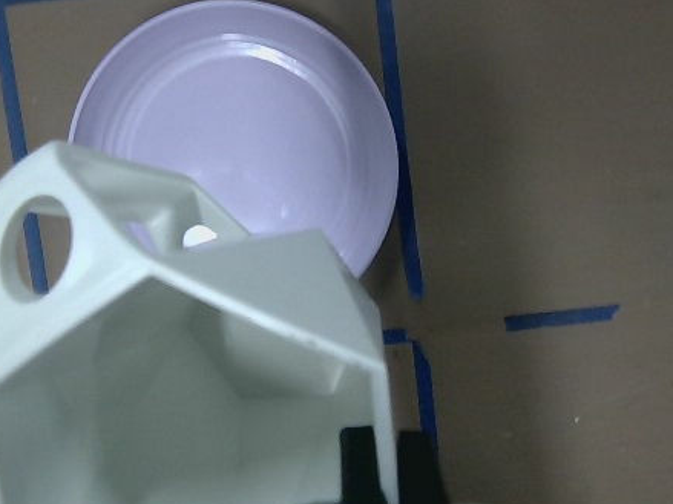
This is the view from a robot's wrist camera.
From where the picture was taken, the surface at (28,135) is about 44.2cm away.
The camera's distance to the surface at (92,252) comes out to 14.0cm.
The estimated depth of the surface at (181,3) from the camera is 42.6cm.
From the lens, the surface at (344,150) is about 43.7cm away.
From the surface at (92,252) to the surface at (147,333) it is 5.3cm.
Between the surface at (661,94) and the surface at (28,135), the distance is 39.6cm.
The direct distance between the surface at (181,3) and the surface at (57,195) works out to 31.3cm.
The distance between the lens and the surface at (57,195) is 14.9cm.
